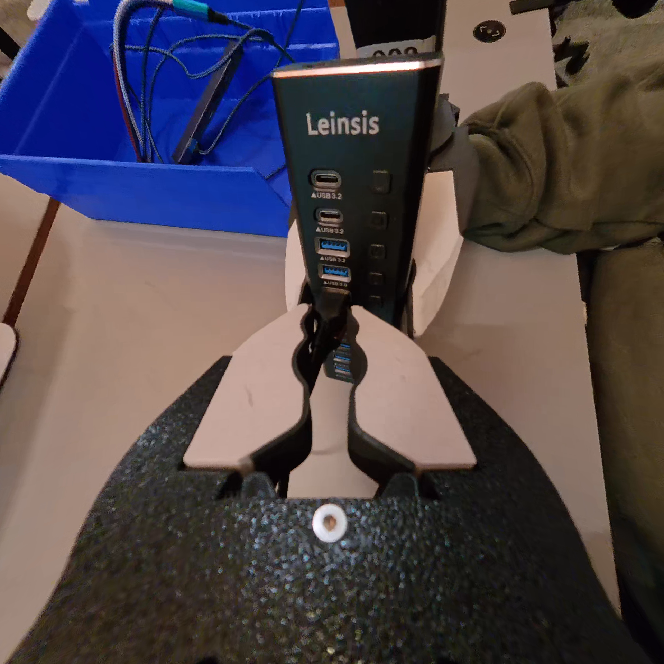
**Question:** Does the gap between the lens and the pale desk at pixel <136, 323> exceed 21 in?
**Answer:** No

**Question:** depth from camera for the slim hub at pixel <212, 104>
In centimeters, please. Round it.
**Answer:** Its depth is about 30 cm.

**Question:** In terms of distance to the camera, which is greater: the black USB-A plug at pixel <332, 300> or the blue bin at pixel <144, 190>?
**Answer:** The blue bin, it's more distant.

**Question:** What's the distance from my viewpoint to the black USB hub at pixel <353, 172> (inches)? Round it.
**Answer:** That's 4 in.

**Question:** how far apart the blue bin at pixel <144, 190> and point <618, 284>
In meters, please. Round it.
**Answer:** It comes to 0.42 m.

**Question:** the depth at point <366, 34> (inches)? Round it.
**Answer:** That's 5 in.

